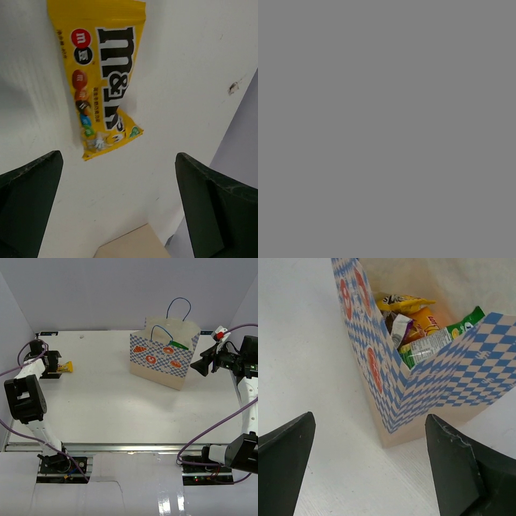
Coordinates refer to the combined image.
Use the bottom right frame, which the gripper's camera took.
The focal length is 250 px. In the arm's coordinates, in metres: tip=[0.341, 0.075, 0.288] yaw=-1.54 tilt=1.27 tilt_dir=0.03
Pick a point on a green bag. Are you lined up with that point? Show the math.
Green bag: at (468, 318)
Where the gripper would land if lowered straight down: (375, 464)
Error right in the picture ~ 0.135 m
Error up in the picture ~ 0.194 m
Picture right, in the arm's axes = (cos(yaw), sin(yaw)) = (cos(-1.54), sin(-1.54)) = (0.031, -1.000)
Picture up, in the arm's axes = (-sin(yaw), cos(yaw)) = (1.000, 0.031)
Move = error right * picture right + error up * picture up = 0.135 * (0.031, -1.000) + 0.194 * (1.000, 0.031) = (0.198, -0.129) m
Target = tip + move = (0.341, 0.075) + (0.198, -0.129) = (0.539, -0.054) m
Distance to move = sqrt(0.198**2 + (-0.129)**2) = 0.236 m
Lined up (within 0.02 m)? 0.236 >= 0.02, so no
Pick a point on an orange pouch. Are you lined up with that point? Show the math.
Orange pouch: at (425, 320)
Where the gripper would land if lowered straight down: (375, 464)
Error right in the picture ~ 0.082 m
Error up in the picture ~ 0.226 m
Picture right, in the arm's axes = (cos(yaw), sin(yaw)) = (cos(-1.54), sin(-1.54)) = (0.031, -1.000)
Picture up, in the arm's axes = (-sin(yaw), cos(yaw)) = (1.000, 0.031)
Move = error right * picture right + error up * picture up = 0.082 * (0.031, -1.000) + 0.226 * (1.000, 0.031) = (0.229, -0.075) m
Target = tip + move = (0.341, 0.075) + (0.229, -0.075) = (0.570, 0.000) m
Distance to move = sqrt(0.229**2 + (-0.075)**2) = 0.241 m
Lined up (within 0.02 m)? 0.241 >= 0.02, so no
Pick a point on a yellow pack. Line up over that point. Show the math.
Yellow pack: at (402, 301)
Where the gripper would land if lowered straight down: (375, 464)
Error right in the picture ~ 0.043 m
Error up in the picture ~ 0.247 m
Picture right, in the arm's axes = (cos(yaw), sin(yaw)) = (cos(-1.54), sin(-1.54)) = (0.031, -1.000)
Picture up, in the arm's axes = (-sin(yaw), cos(yaw)) = (1.000, 0.031)
Move = error right * picture right + error up * picture up = 0.043 * (0.031, -1.000) + 0.247 * (1.000, 0.031) = (0.248, -0.035) m
Target = tip + move = (0.341, 0.075) + (0.248, -0.035) = (0.589, 0.040) m
Distance to move = sqrt(0.248**2 + (-0.035)**2) = 0.250 m
Lined up before the move (within 0.02 m)? 0.250 >= 0.02, so no
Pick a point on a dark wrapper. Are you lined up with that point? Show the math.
Dark wrapper: at (389, 320)
Where the gripper would land if lowered straight down: (375, 464)
Error right in the picture ~ 0.022 m
Error up in the picture ~ 0.213 m
Picture right, in the arm's axes = (cos(yaw), sin(yaw)) = (cos(-1.54), sin(-1.54)) = (0.031, -1.000)
Picture up, in the arm's axes = (-sin(yaw), cos(yaw)) = (1.000, 0.031)
Move = error right * picture right + error up * picture up = 0.022 * (0.031, -1.000) + 0.213 * (1.000, 0.031) = (0.214, -0.015) m
Target = tip + move = (0.341, 0.075) + (0.214, -0.015) = (0.555, 0.060) m
Distance to move = sqrt(0.214**2 + (-0.015)**2) = 0.215 m
Lined up (within 0.02 m)? 0.215 >= 0.02, so no
